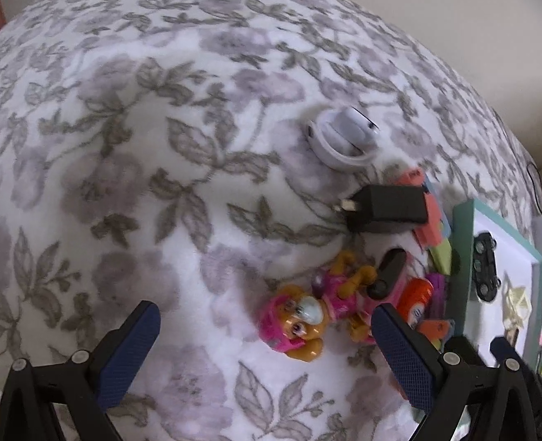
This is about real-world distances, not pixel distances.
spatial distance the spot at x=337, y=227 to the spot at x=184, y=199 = 11.0 cm
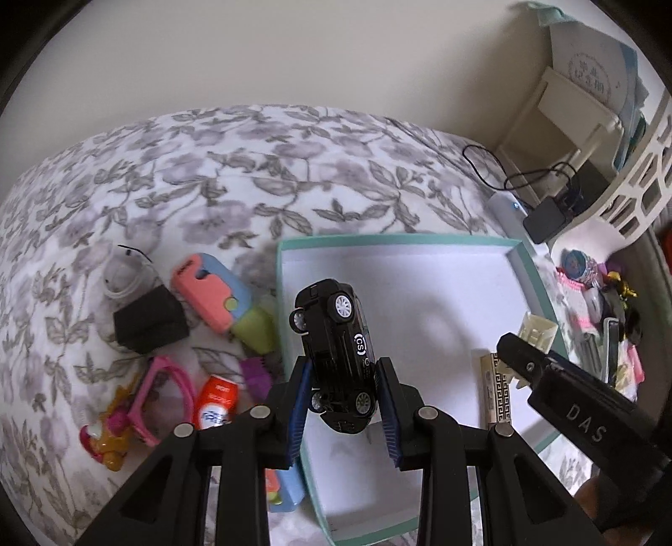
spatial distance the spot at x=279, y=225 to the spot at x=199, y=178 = 12.3 cm
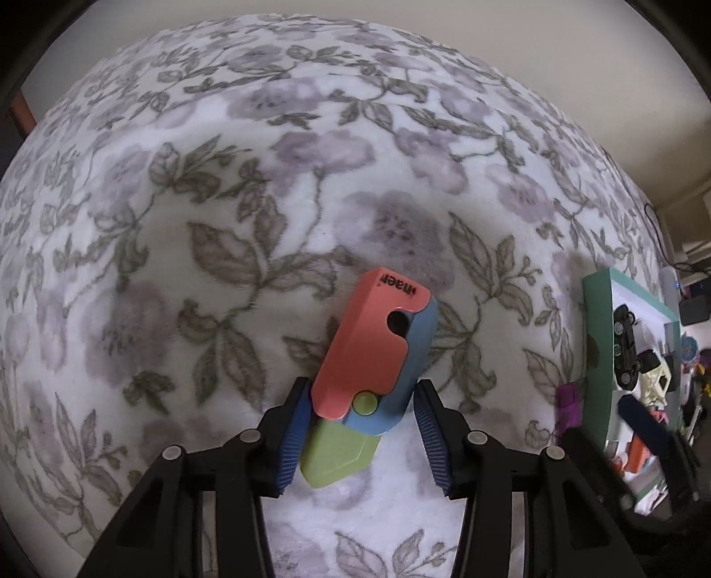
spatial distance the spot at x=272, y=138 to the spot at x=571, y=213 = 25.8 cm
